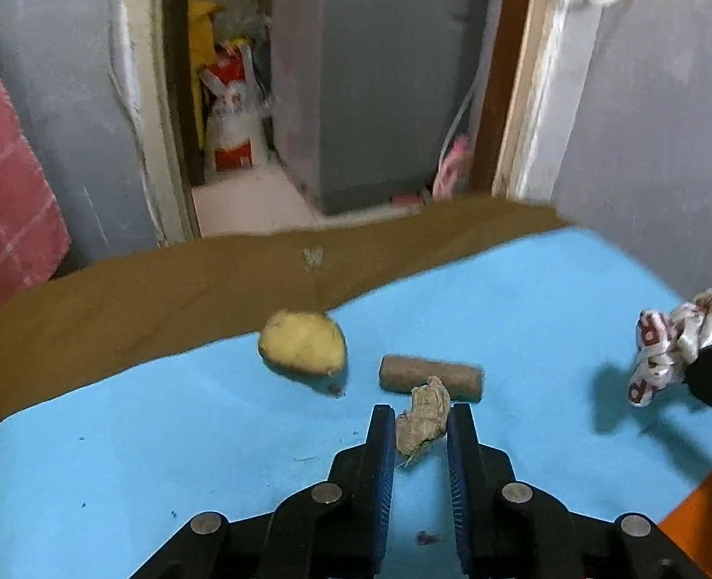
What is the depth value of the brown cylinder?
around 0.136m

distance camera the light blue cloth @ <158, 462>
around 0.120m

